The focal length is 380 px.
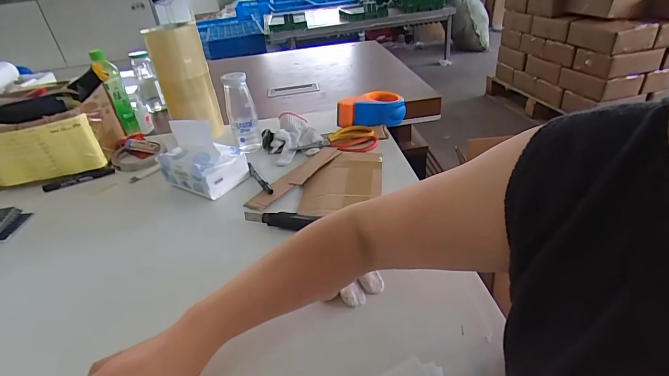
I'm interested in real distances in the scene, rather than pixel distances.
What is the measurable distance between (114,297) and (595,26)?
7.743ft

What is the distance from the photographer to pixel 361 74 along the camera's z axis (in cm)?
131.1

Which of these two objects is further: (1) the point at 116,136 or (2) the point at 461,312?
(1) the point at 116,136

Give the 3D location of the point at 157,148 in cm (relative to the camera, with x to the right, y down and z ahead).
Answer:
(-40.6, -9.0, 87.2)

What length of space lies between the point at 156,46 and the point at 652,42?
2.225 metres

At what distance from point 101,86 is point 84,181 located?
220 mm

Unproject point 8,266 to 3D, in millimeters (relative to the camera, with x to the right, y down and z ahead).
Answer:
(-517, 125, 604)

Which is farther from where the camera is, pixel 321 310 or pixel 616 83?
pixel 616 83

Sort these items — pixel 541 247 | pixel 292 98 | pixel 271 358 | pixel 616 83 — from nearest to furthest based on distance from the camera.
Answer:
1. pixel 541 247
2. pixel 271 358
3. pixel 292 98
4. pixel 616 83

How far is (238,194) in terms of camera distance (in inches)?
27.69

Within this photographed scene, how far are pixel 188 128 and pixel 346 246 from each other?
44.2 cm

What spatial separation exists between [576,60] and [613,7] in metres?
0.279

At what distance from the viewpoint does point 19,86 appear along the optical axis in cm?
110.9

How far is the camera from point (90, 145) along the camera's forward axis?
773 mm

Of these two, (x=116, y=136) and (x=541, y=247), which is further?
(x=116, y=136)

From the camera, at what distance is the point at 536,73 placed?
2339 millimetres

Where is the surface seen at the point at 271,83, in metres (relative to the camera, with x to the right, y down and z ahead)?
(-0.204, -0.340, 1.231)

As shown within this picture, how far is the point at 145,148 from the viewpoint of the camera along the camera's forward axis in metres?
0.857

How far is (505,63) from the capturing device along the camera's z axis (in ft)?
8.457

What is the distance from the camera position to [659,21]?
6.002ft

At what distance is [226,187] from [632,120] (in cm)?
60.5

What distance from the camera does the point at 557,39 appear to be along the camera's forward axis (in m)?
2.169

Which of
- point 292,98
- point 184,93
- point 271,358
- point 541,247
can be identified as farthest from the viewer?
point 292,98
